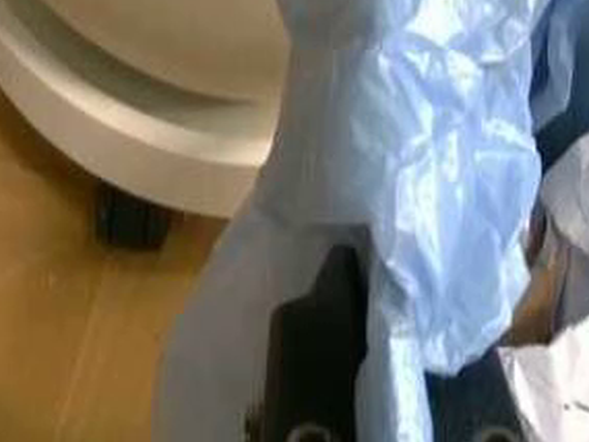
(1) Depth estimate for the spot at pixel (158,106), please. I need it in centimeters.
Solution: Around 39.5 cm.
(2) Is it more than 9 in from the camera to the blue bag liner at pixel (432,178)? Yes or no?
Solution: No.
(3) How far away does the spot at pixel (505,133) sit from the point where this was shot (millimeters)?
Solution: Around 118 mm.
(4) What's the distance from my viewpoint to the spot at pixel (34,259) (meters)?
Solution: Around 0.465 m.
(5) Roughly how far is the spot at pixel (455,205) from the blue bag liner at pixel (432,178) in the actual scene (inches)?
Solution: Around 0.2 in.
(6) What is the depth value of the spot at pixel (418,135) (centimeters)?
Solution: Around 10.7 cm.
